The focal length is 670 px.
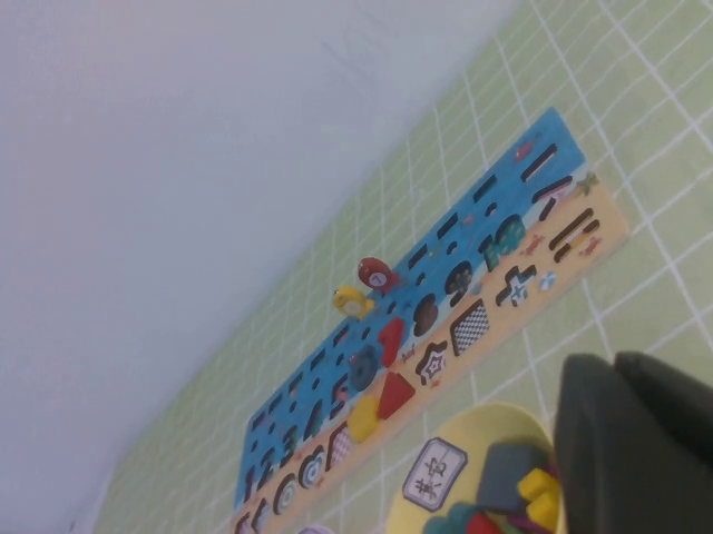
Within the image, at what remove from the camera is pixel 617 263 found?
35.3cm

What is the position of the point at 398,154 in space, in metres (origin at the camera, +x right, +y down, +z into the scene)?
(0.054, -0.127, 0.710)

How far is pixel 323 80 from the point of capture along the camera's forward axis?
2.169 ft

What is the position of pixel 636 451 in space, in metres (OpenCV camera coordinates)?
(0.034, 0.021, 0.080)

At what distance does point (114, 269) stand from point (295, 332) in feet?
0.728

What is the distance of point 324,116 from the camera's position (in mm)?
682

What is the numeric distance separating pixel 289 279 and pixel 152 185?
7.85 inches

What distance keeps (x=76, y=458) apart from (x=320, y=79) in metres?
0.618

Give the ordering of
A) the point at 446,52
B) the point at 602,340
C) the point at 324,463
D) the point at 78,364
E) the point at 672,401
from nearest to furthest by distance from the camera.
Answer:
the point at 672,401
the point at 602,340
the point at 324,463
the point at 446,52
the point at 78,364

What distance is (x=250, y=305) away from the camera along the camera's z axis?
801 millimetres

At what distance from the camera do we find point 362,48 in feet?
2.119

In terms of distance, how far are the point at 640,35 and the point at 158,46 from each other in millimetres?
419

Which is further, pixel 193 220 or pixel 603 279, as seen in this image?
pixel 193 220

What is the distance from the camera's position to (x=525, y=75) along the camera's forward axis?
21.42 inches

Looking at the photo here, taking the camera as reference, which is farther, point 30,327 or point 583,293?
point 30,327

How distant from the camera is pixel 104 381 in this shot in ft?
2.794

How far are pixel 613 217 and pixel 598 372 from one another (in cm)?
29.1

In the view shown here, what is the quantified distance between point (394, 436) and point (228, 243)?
374 millimetres

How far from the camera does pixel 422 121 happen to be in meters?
0.692

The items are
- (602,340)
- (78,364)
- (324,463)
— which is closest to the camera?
(602,340)

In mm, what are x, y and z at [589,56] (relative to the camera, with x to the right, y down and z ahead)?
(168, -152, 471)

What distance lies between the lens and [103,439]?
0.908 metres

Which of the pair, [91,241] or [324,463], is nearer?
[324,463]
